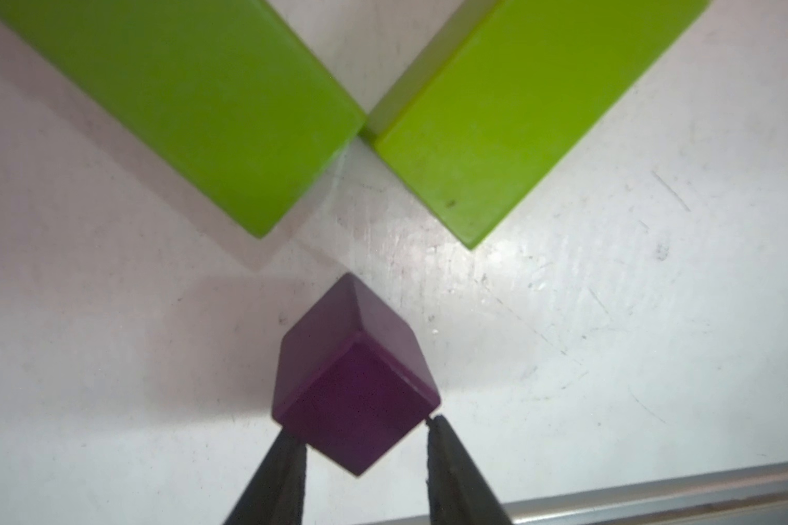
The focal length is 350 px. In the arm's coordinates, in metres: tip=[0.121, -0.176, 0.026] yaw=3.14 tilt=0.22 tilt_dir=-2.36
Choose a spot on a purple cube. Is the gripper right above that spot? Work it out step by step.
Purple cube: at (354, 378)
Going straight down, the gripper lands at: (361, 433)
Error right in the image ≈ -0.003 m
Error up in the image ≈ 0.025 m
Image right, in the arm's axes = (cos(yaw), sin(yaw)) = (cos(3.14), sin(3.14)) = (-1.000, 0.002)
Image up, in the arm's axes = (-sin(yaw), cos(yaw)) = (-0.002, -1.000)
Move = error right × image right + error up × image up = -0.003 × (-1.000, 0.002) + 0.025 × (-0.002, -1.000) = (0.003, -0.025) m
Target = tip + move = (0.121, -0.176) + (0.003, -0.025) = (0.124, -0.201) m
Distance to move = √(0.003² + (-0.025)²) = 0.025 m
Lined up (within 0.02 m)? 0.025 ≥ 0.02, so no
